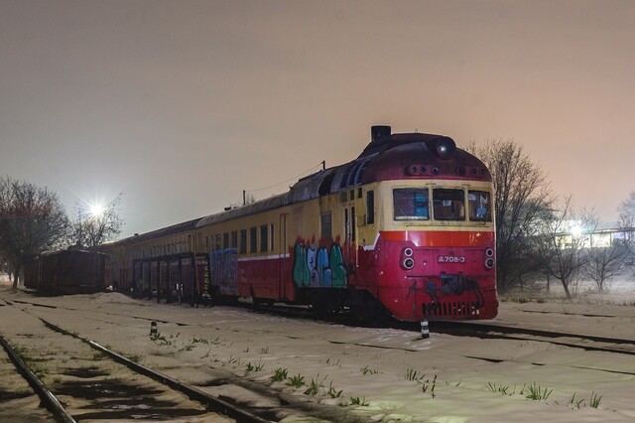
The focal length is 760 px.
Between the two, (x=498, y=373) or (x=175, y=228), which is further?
(x=175, y=228)

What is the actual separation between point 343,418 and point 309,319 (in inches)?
518

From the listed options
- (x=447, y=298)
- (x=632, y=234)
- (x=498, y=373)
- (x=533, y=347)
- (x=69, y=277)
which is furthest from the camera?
(x=632, y=234)

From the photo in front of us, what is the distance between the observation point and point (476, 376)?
1004 cm

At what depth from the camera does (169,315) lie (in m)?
26.2

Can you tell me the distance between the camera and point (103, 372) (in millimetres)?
11547

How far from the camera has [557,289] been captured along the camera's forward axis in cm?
6244

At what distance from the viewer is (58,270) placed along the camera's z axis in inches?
1960

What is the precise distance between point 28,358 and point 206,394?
6210 mm

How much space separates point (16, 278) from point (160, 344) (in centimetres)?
6105

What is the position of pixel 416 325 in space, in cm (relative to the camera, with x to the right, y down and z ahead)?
(232, 267, 1780)

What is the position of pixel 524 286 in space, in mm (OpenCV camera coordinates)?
(11612, 4205, 42438)

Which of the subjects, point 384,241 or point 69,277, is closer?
point 384,241

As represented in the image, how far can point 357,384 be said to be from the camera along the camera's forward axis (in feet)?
31.5

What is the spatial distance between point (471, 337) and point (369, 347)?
220 centimetres

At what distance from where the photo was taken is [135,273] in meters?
46.2

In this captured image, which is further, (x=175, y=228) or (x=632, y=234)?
(x=632, y=234)

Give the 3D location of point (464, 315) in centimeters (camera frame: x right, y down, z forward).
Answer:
(306, 215, 1570)

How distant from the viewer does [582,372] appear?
10.1m

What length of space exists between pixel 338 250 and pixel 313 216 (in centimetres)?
208

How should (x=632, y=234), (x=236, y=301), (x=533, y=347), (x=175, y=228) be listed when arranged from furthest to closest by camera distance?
(x=632, y=234)
(x=175, y=228)
(x=236, y=301)
(x=533, y=347)

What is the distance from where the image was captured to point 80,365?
12.5 metres

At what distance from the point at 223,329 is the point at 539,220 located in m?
26.2
